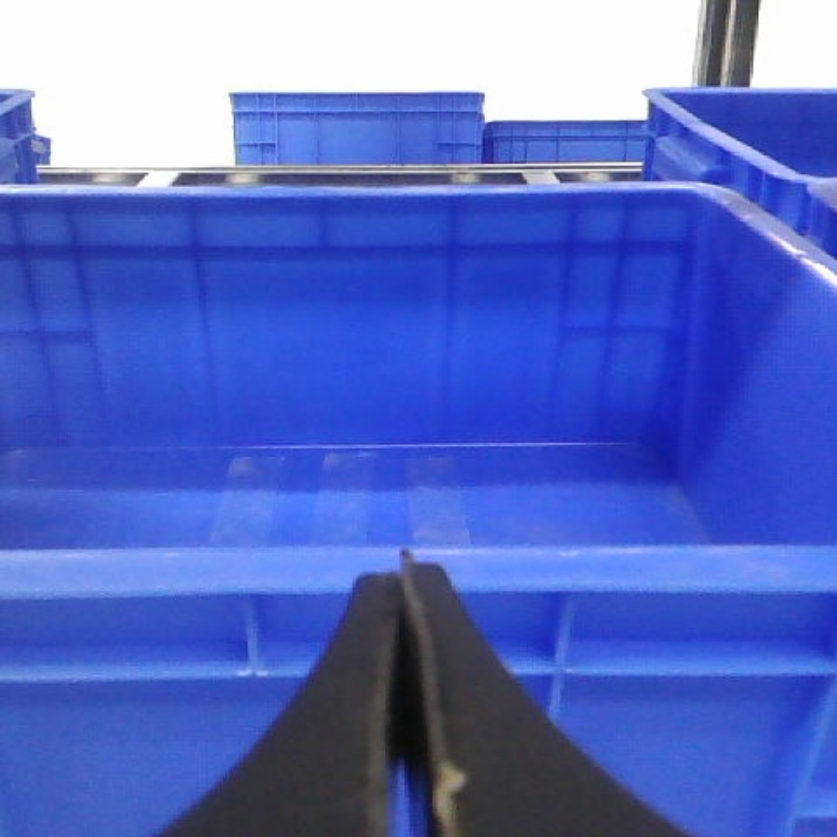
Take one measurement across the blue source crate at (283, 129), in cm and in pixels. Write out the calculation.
Physical size ≈ 42.6 cm
Opposite edges: (234, 128), (482, 128)
Apparent size = 482 - 234 = 248 px
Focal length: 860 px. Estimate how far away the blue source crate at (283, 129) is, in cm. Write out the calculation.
Depth = focal length · physical size / apparent size = 860 · 42.6 / 248 = 147.7 cm
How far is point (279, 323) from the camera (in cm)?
48.5
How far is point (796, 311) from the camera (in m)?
0.360
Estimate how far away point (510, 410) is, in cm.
51.7
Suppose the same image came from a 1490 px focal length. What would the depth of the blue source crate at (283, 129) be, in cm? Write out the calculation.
Depth = focal length · physical size / apparent size = 1490 · 42.6 / 248 = 255.9 cm
